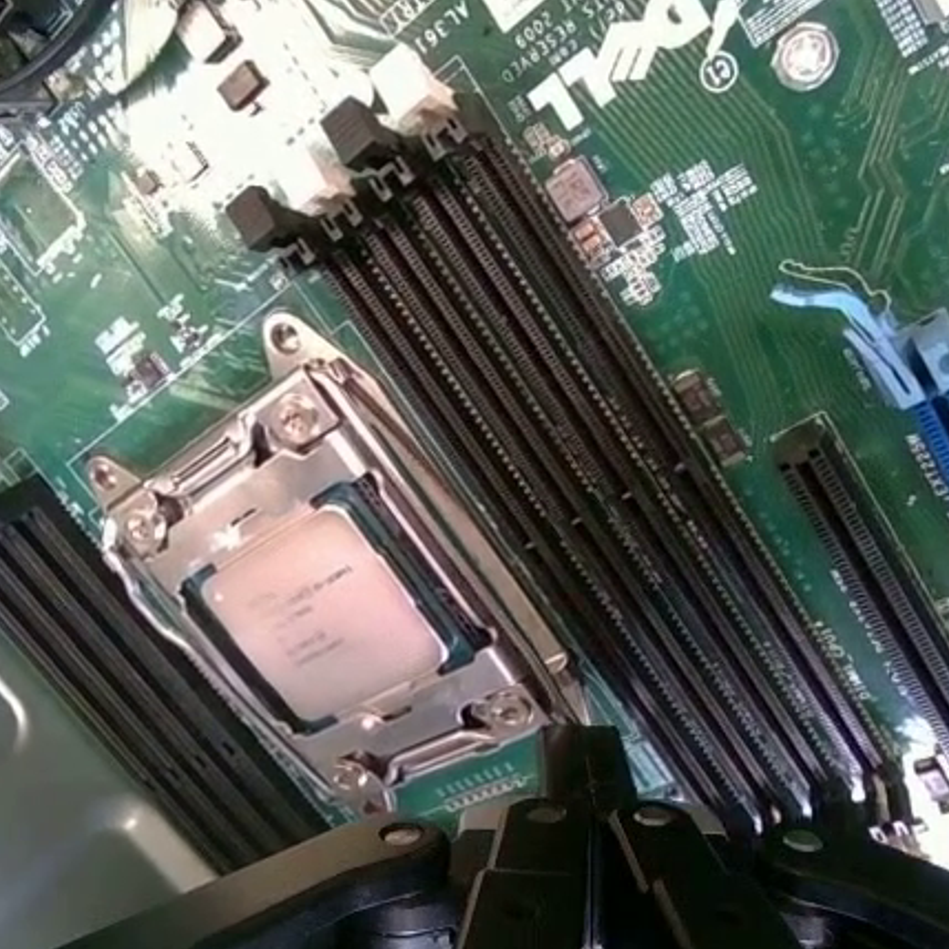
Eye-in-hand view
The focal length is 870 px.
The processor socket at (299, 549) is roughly 82mm across.
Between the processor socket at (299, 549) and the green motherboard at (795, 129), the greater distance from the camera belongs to the processor socket.
